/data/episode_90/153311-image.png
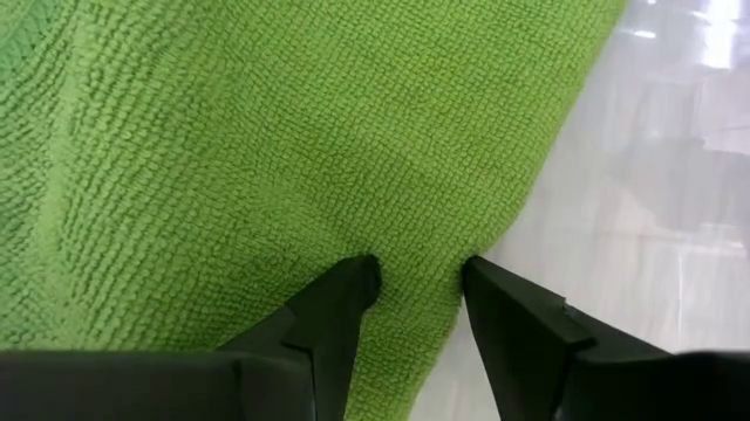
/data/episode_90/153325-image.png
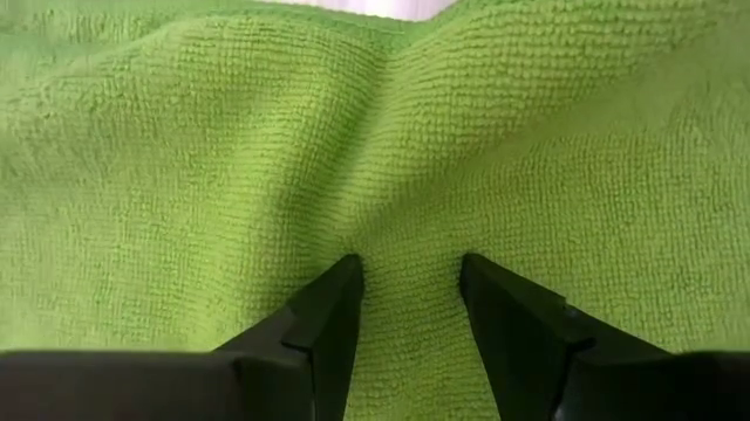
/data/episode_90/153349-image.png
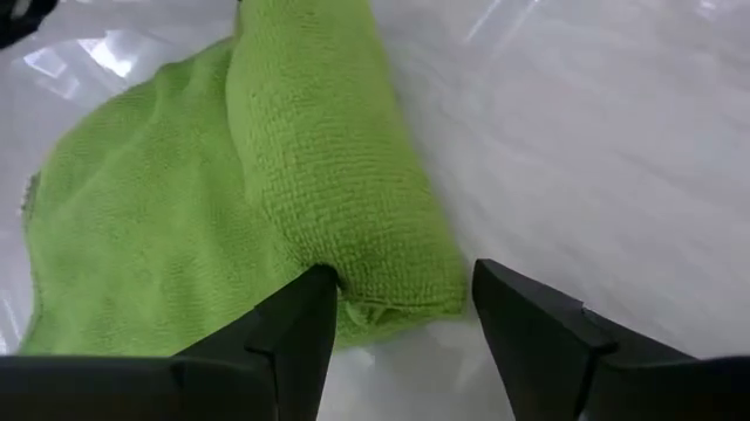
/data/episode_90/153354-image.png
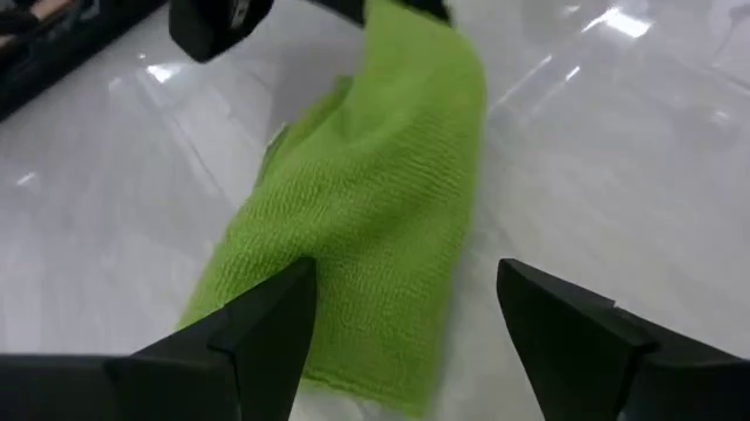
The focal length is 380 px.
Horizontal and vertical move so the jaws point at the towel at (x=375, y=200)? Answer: left 0.01 m and up 0.02 m
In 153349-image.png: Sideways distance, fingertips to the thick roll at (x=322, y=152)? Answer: left 0.03 m
